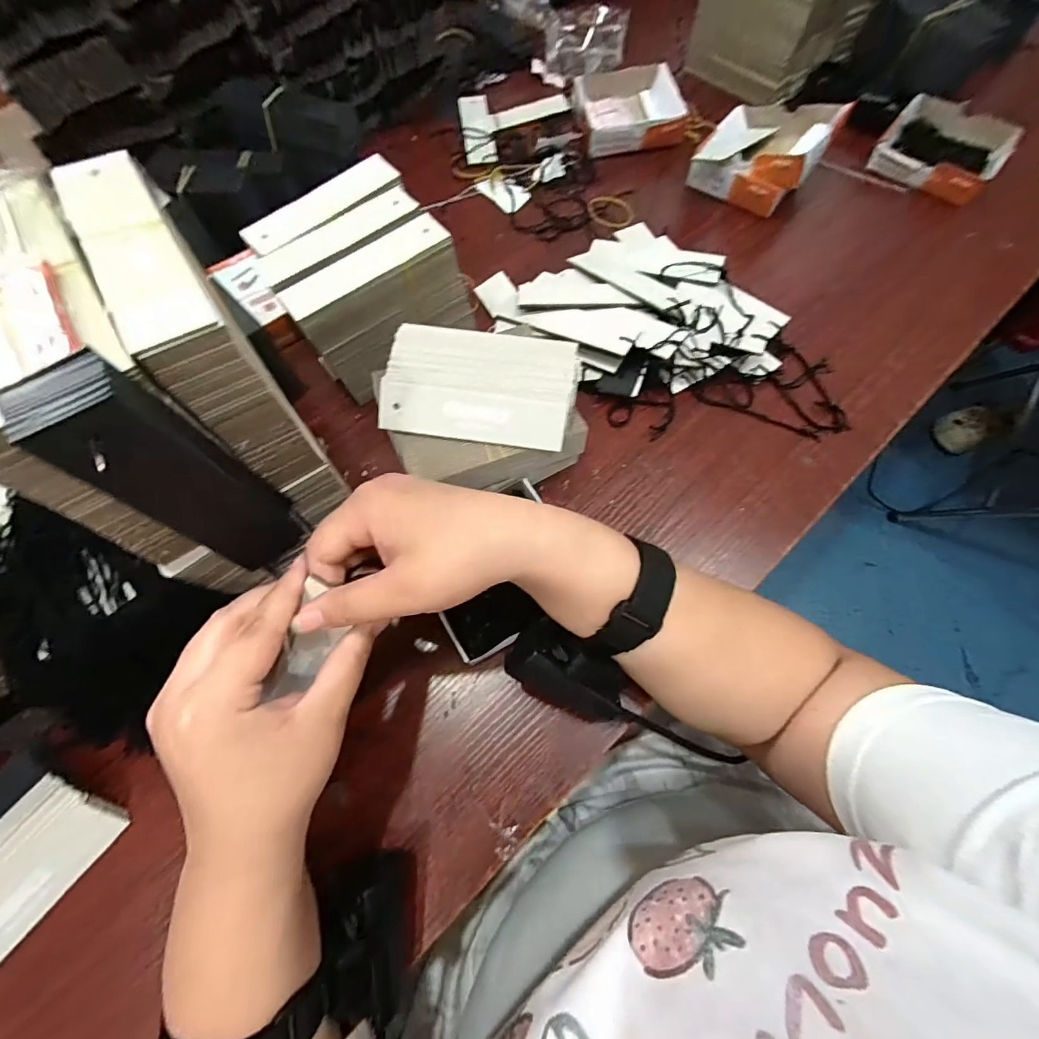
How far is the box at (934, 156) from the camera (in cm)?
52.2
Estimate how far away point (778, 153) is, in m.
0.468
